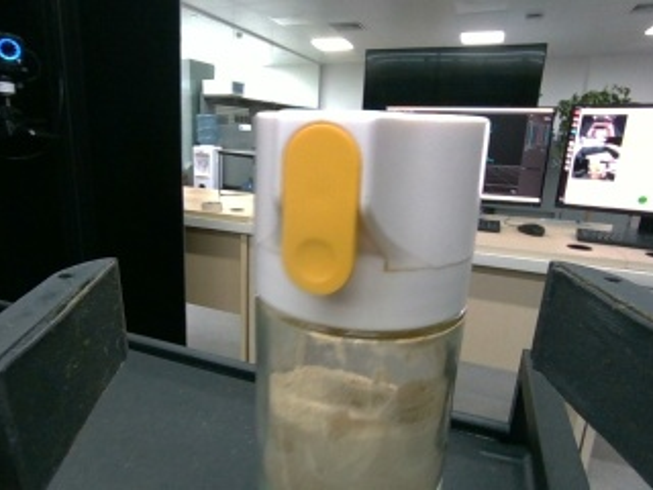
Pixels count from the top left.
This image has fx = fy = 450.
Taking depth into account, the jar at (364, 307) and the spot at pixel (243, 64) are 4.5 m apart.
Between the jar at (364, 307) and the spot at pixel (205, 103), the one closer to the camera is the jar at (364, 307).
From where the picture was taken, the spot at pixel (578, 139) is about 1.6 m away.
